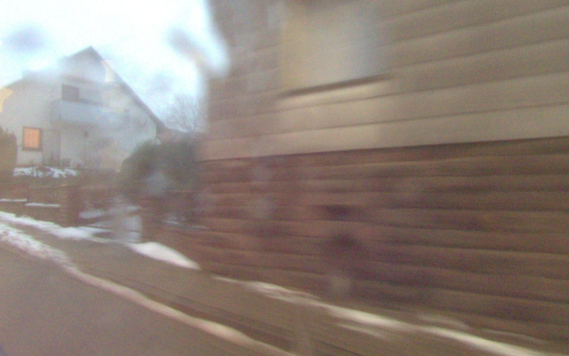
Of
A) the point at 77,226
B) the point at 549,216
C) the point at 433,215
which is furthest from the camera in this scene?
the point at 77,226

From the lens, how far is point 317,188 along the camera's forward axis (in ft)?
14.2

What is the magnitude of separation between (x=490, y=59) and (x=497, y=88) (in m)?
0.28

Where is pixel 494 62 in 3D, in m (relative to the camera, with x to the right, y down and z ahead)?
(1.94, -1.04, 3.39)

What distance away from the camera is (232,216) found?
8.23m

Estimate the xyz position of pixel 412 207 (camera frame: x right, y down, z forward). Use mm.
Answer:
(1289, 285, 3753)

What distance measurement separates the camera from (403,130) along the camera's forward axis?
12.5 feet

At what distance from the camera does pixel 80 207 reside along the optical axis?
9302 mm

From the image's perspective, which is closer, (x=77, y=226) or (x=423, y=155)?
(x=423, y=155)

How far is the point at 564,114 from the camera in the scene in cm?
314

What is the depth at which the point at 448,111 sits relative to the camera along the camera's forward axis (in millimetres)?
3595

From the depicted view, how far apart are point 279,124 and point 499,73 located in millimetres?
2394

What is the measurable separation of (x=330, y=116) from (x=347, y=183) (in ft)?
2.52

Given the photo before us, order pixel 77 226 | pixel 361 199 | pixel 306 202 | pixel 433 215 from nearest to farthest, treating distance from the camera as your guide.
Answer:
pixel 433 215, pixel 361 199, pixel 306 202, pixel 77 226

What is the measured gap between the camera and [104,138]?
2393cm

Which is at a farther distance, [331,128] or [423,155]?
[331,128]

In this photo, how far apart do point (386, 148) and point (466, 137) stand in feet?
2.53

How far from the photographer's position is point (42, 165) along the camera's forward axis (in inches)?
832

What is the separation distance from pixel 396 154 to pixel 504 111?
104 centimetres

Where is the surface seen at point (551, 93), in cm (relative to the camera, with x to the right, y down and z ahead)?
(231, -71, 318)

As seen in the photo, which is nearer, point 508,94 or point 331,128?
point 508,94

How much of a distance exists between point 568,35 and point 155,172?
1114 centimetres

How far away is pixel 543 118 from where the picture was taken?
10.6 feet
